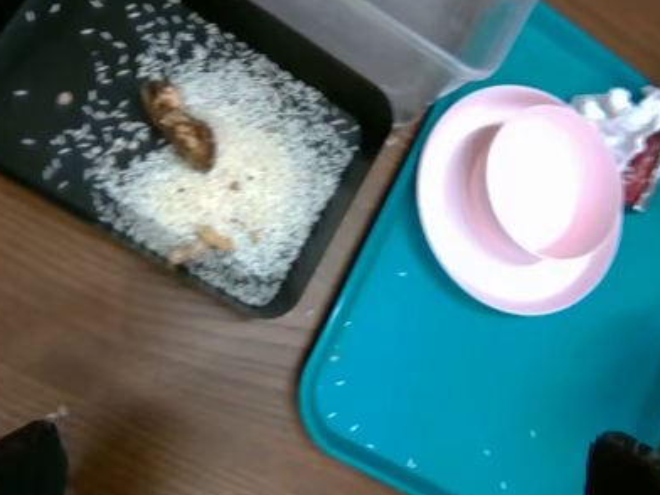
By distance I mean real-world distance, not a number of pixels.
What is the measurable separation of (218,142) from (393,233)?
0.480 ft

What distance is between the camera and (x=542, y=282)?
0.436 m

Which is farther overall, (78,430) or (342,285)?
(342,285)

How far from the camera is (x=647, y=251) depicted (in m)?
0.487

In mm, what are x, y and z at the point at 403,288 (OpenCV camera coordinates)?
(56, 32, 419)

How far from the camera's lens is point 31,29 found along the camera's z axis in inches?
14.43

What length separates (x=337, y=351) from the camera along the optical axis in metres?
0.398

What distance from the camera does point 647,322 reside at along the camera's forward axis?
1.569 feet

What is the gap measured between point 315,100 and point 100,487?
1.011 feet

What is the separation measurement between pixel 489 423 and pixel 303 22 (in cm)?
32.4

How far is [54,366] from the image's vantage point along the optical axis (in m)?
0.349

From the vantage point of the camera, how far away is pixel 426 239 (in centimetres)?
42.8

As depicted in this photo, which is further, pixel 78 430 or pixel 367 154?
pixel 367 154

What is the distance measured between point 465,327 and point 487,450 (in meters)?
0.096

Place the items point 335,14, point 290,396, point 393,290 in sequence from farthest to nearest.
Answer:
point 393,290
point 290,396
point 335,14

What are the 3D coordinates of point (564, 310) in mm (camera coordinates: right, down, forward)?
(197, 53, 456)

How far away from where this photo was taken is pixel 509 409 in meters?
0.430

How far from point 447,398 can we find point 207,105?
281mm

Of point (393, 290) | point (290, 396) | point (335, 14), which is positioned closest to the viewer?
point (335, 14)

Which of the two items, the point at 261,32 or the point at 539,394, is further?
the point at 539,394

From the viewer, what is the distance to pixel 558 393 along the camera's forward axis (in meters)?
0.445

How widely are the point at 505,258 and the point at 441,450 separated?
0.510 feet

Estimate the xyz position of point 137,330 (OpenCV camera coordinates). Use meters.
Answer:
(-0.129, 0.056, 0.365)
